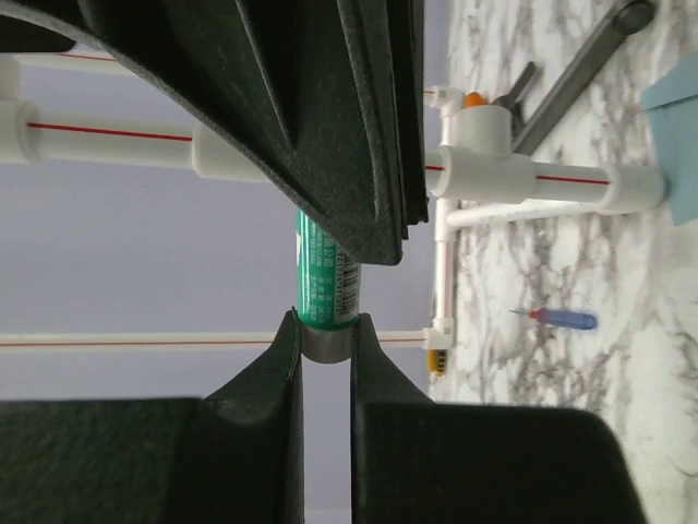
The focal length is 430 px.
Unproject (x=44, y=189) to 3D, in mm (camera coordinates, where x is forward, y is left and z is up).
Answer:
(637, 465, 117)

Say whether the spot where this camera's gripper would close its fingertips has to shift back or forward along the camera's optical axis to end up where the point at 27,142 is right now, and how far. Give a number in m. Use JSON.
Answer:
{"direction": "forward", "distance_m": 0.073}

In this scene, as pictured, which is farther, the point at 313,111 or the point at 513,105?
the point at 513,105

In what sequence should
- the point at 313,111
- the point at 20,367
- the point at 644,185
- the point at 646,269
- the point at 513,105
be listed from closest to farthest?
the point at 313,111, the point at 644,185, the point at 646,269, the point at 513,105, the point at 20,367

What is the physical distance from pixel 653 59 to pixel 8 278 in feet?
2.730

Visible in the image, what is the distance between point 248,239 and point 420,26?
62.6 cm

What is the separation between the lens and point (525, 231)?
48.8cm

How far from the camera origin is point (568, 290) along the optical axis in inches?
16.20

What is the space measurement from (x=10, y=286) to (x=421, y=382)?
0.688 m

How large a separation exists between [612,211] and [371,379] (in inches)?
11.98

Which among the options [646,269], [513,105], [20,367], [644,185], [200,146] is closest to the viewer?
[200,146]

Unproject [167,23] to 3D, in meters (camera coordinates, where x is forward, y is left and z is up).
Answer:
(0.096, 0.042, 0.056)

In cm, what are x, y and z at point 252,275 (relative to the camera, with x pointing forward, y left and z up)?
(70.9, 16.6, -1.4)

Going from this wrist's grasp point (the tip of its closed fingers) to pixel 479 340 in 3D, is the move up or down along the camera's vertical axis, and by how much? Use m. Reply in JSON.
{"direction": "down", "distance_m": 0.082}

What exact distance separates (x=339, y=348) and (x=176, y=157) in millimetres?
183

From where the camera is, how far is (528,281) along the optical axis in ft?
1.569

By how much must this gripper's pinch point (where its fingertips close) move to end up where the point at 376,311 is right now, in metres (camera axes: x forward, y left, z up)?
(0.611, -0.049, -0.060)

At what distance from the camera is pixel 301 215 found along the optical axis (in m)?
0.115

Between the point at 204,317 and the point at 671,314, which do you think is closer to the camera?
the point at 671,314

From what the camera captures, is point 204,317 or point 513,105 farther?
point 204,317

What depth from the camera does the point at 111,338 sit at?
1.871ft

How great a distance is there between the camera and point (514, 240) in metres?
0.509

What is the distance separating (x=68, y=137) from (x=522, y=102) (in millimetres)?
459

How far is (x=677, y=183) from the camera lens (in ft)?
0.981

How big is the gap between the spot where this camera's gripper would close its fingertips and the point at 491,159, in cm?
17.8

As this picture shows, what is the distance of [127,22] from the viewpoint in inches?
3.69

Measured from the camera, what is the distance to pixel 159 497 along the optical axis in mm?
30
